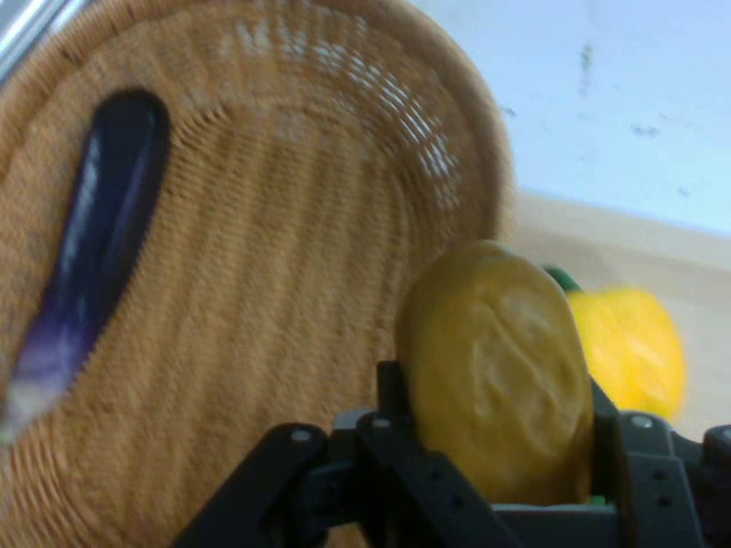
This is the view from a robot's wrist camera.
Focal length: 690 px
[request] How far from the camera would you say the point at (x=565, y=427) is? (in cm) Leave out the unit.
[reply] 14.3
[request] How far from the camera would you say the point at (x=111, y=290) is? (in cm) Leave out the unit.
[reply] 36.1
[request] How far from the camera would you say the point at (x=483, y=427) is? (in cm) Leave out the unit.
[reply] 14.3
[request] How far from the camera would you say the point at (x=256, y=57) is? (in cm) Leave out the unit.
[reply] 40.6
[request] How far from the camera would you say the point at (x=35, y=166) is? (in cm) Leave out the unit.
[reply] 36.5
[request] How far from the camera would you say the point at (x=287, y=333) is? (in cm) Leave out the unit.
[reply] 38.0
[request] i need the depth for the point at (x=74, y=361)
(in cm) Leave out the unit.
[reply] 35.3
